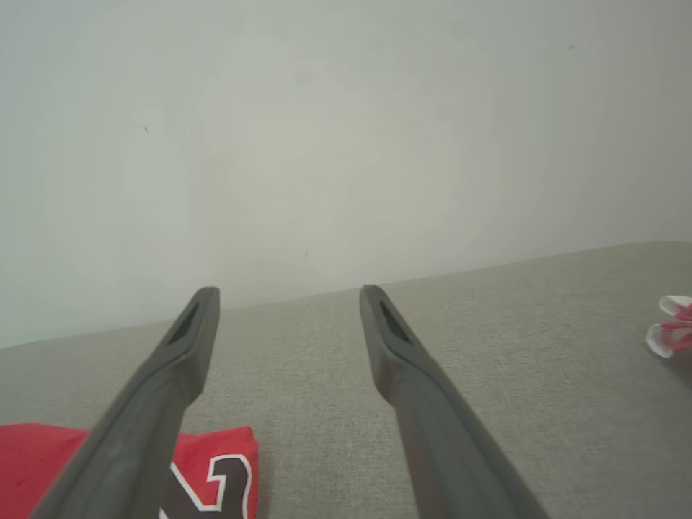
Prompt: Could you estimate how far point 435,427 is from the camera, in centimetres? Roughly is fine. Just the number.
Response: 7

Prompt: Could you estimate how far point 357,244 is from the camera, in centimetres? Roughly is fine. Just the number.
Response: 53

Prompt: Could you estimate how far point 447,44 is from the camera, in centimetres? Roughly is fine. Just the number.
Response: 42

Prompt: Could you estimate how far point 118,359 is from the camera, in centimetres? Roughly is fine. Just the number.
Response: 33

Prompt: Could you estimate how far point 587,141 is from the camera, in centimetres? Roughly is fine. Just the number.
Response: 45

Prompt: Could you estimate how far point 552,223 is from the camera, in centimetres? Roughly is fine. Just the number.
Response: 50

